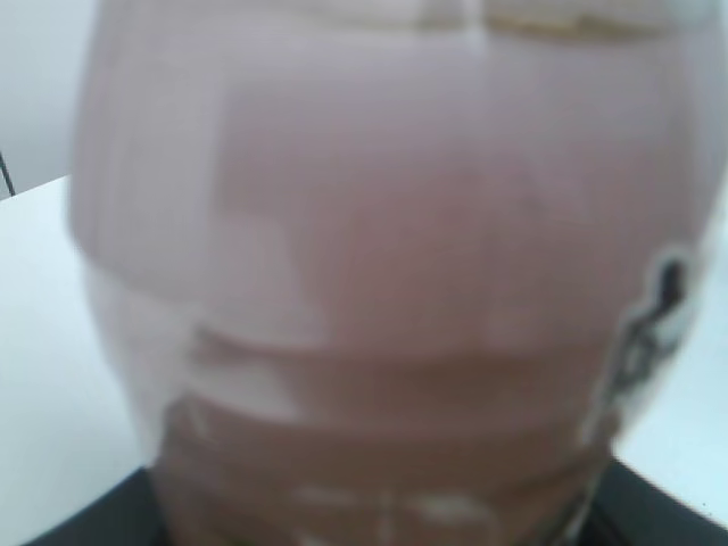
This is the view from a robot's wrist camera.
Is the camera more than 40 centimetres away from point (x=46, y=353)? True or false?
False
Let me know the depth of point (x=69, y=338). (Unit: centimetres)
25.1 centimetres, roughly.
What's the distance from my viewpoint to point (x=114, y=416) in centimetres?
It's roughly 21.6 centimetres from the lens.
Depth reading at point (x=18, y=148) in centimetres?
It's 41.2 centimetres away.
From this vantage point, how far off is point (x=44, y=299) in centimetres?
It's 27.3 centimetres away.
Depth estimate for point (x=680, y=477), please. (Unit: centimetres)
The camera is 18.9 centimetres from point (x=680, y=477).
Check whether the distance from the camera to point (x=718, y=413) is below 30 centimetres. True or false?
True
